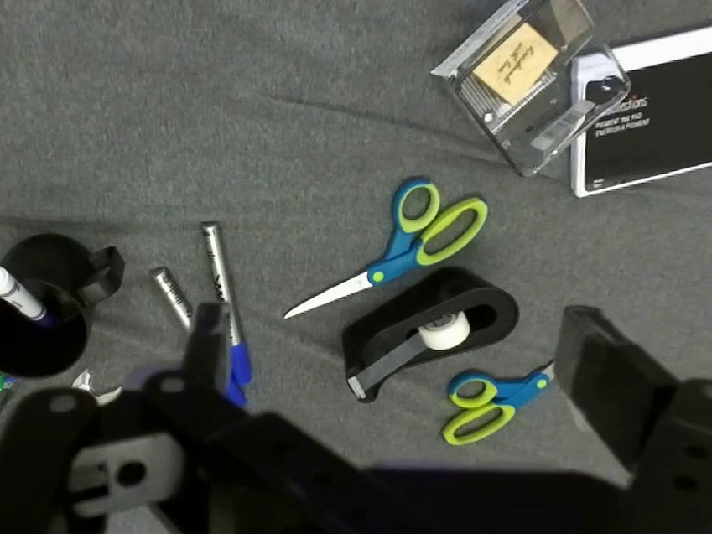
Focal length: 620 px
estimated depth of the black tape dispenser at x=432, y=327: 57 cm
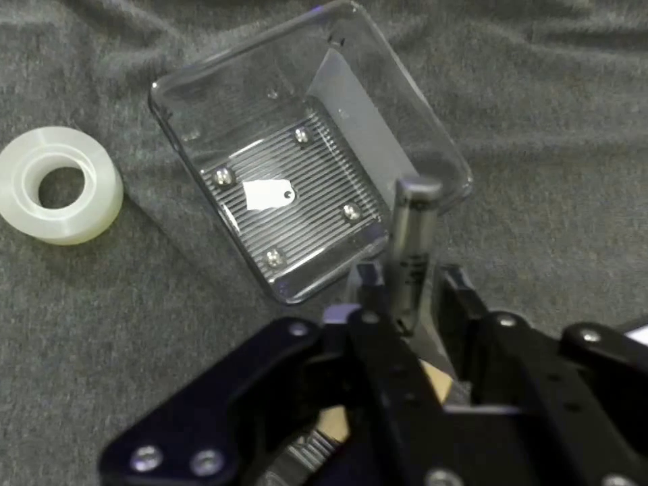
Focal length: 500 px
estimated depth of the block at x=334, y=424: 22 cm
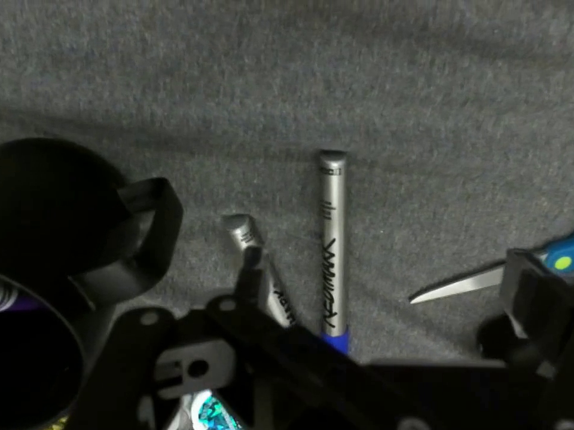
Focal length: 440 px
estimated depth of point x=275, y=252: 26 cm
